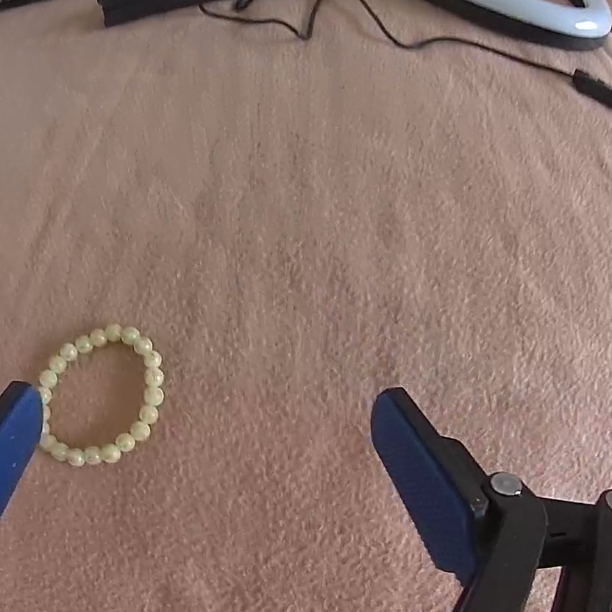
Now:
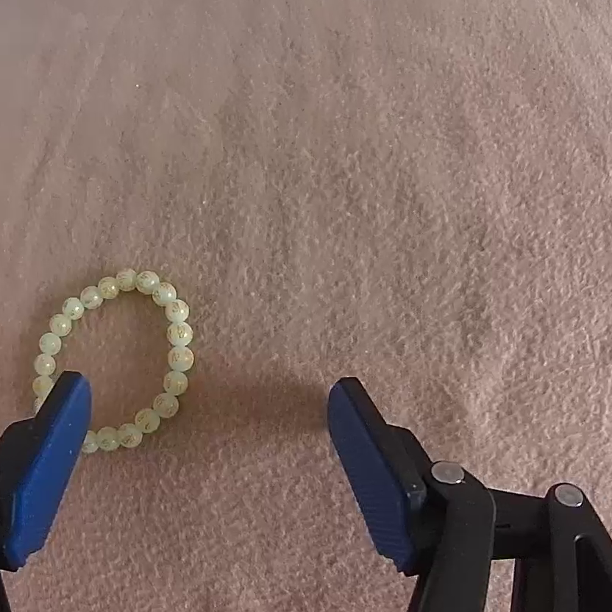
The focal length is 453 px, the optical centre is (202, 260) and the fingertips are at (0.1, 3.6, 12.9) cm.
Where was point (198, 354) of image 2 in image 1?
[167, 393]
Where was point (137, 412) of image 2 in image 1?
[117, 435]
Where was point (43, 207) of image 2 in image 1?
[45, 266]
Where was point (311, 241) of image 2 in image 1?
[259, 311]
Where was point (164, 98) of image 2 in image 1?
[150, 184]
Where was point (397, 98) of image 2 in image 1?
[340, 196]
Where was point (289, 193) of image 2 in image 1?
[245, 272]
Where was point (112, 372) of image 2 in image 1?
[99, 404]
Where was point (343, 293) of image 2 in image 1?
[281, 351]
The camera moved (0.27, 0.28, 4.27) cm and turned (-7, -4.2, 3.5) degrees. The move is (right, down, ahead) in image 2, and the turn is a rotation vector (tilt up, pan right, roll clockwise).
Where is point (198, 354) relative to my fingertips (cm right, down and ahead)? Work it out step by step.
Same point in image 1: (167, 393)
Lens distortion: too large to triangulate
Estimated depth ≈ 14.0 cm
Right of the camera = (x - centre x) · depth / focal length = (198 - 202) · 14.0 / 453 = -0.1 cm
Down from the camera = (y - centre y) · depth / focal length = (354 - 260) · 14.0 / 453 = 2.9 cm
From the fingertips = (right, down, depth) - fingertips = (-0.1, 2.9, 14.0) - (0.1, 3.6, 12.9) = (-0.2, -0.7, 1.1) cm
Between the fingers? maybe
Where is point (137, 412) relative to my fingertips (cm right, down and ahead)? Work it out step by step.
Same point in image 1: (117, 435)
Lens distortion: too large to triangulate
Estimated depth ≈ 13.8 cm
Right of the camera ≈ -2.1 cm
Down from the camera ≈ 4.9 cm
From the fingertips = (right, down, depth) - fingertips = (-2.1, 4.9, 13.8) - (0.1, 3.6, 12.9) = (-2.2, 1.3, 0.9) cm
Between the fingers? maybe
